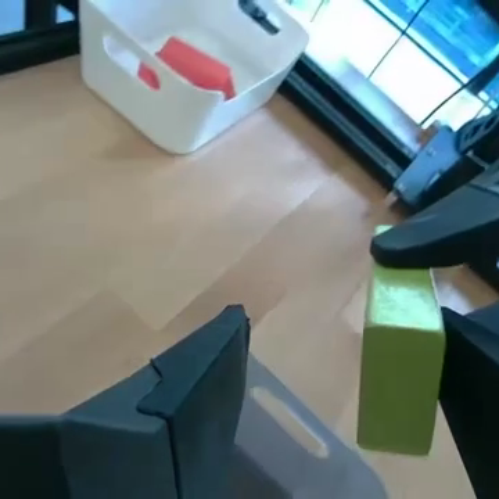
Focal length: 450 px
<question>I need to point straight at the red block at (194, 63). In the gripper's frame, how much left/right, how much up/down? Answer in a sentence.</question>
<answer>In the end effector's frame, pointing the fingers straight at the red block at (194, 63) calls for a shift of 3.8 inches to the left and 3.1 inches up.</answer>
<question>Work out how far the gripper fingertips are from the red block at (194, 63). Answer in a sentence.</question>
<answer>The separation between the fingertips and the red block at (194, 63) measures 14.0 inches.</answer>
